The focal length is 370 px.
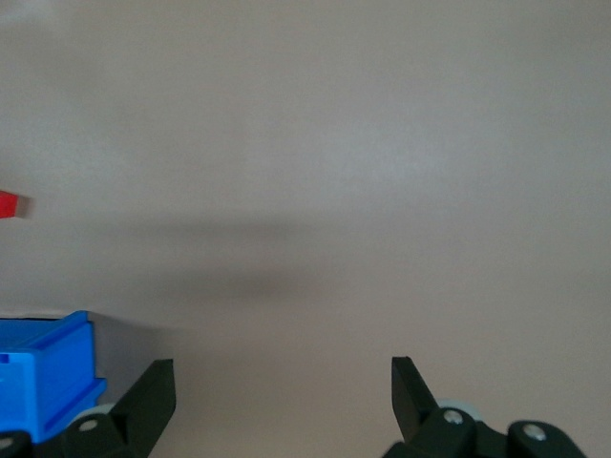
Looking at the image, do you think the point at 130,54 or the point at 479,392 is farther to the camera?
the point at 479,392

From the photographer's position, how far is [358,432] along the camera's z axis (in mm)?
601

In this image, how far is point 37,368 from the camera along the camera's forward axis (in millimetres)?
455

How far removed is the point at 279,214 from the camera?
1.854 feet

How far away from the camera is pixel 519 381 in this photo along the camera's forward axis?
0.581 metres

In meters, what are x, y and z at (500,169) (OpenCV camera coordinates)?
(0.286, -0.091, 0.545)

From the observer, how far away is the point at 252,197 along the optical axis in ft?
1.849

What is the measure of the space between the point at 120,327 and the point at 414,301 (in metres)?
0.473

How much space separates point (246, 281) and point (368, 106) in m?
0.322

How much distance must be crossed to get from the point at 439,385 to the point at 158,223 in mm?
514

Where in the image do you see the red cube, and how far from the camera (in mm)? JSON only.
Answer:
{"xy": [10, 204], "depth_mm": 565}

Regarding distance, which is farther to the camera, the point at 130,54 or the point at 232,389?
the point at 232,389

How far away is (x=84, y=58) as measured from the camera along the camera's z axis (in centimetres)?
54.8

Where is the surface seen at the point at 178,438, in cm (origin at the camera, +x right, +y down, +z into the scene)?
(-21.8, 35.0, 61.5)

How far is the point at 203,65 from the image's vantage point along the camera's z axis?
543mm

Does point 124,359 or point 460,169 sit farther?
point 124,359

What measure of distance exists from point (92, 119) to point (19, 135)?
0.389ft

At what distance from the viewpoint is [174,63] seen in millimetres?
544
